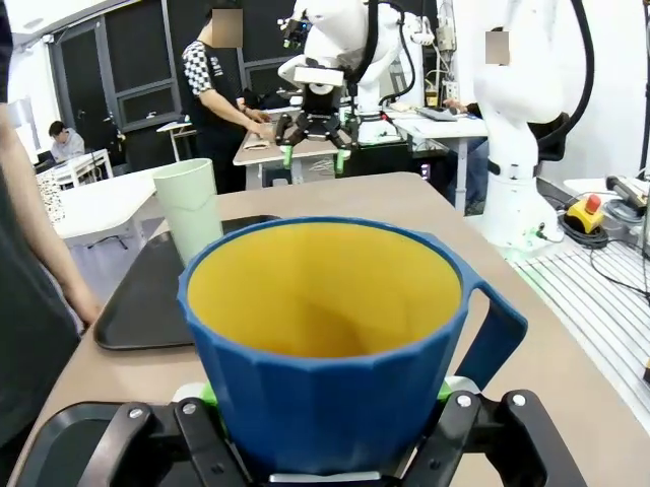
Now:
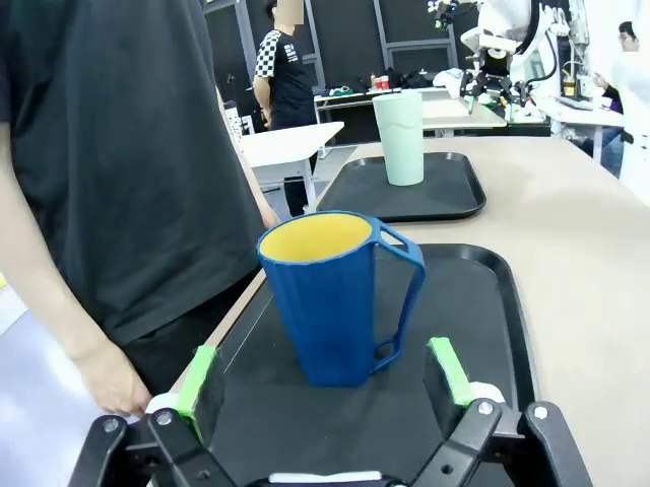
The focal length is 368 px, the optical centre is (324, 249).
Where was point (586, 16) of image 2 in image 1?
[454, 22]
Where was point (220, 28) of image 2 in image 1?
[80, 57]
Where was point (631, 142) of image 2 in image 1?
[497, 173]
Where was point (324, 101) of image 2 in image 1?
[180, 128]
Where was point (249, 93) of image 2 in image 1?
[107, 124]
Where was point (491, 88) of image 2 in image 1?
[313, 133]
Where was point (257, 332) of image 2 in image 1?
out of view
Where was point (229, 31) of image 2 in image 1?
[87, 59]
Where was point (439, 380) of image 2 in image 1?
on the gripper
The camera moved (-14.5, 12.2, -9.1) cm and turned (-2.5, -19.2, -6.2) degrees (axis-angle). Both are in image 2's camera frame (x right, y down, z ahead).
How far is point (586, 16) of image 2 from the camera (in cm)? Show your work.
Match in image 1: (454, 22)
Lens distortion: too large to triangulate
Estimated depth ≈ 320.6 cm
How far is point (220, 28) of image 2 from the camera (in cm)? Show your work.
Match in image 1: (80, 57)
Lens distortion: too large to triangulate
Estimated depth ≈ 458.2 cm
